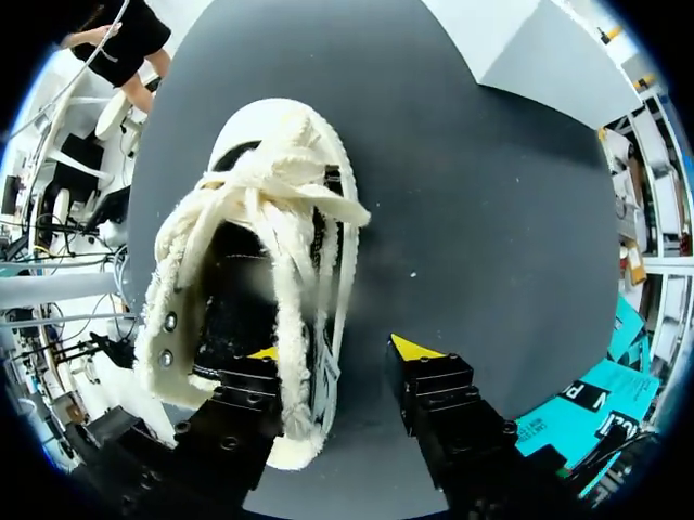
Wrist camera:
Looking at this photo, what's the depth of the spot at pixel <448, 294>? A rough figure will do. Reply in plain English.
The picture puts the spot at pixel <448, 294> at a depth of 16 cm.
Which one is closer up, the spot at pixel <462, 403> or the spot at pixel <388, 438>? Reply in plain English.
The spot at pixel <462, 403> and the spot at pixel <388, 438> differ in depth, and the closer of them is the spot at pixel <462, 403>.
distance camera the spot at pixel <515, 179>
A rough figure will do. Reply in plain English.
In camera coordinates, the spot at pixel <515, 179> has a depth of 16 cm.
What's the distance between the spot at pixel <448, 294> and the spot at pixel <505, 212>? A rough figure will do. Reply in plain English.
Measured in 3D, the distance from the spot at pixel <448, 294> to the spot at pixel <505, 212> is 9 cm.
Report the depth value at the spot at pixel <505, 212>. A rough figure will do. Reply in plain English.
The distance between the lens and the spot at pixel <505, 212> is 16 cm.
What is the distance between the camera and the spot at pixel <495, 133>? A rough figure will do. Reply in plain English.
From the lens, the spot at pixel <495, 133> is about 16 cm away.
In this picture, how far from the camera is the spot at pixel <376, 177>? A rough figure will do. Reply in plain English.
The range from the camera to the spot at pixel <376, 177> is 16 cm.
